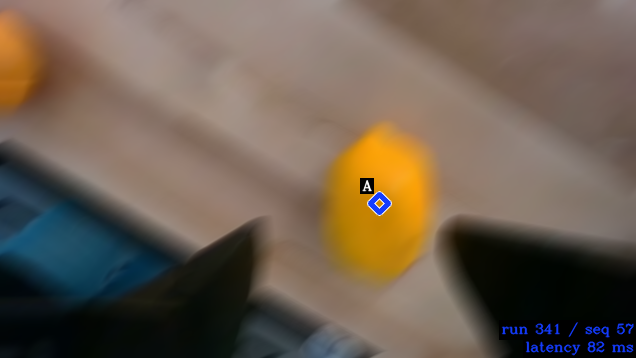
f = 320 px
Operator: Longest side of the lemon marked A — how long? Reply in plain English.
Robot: I'd say 2.6 inches.
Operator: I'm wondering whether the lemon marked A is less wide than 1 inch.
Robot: No
